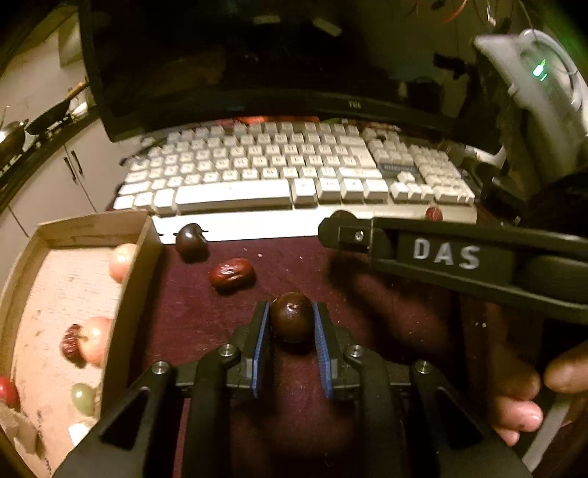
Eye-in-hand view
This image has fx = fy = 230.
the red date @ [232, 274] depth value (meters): 0.14
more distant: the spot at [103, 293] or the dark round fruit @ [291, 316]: spot at [103, 293]
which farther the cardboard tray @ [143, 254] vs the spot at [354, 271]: spot at [354, 271]
